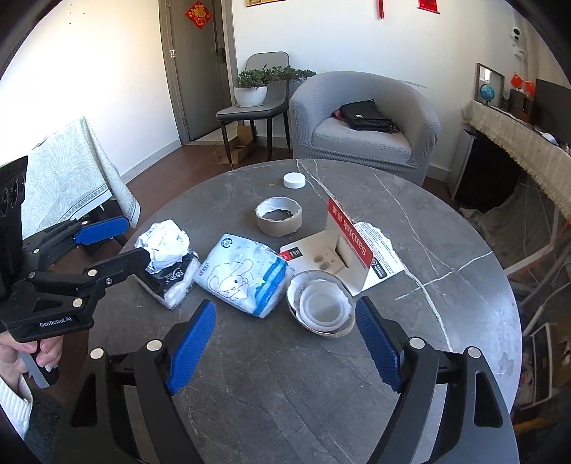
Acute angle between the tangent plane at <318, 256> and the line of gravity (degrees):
86
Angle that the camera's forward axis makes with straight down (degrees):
47
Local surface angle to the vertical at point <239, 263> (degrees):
79
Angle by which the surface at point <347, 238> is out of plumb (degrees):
4
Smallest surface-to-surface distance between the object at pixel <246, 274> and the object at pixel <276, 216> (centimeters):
3
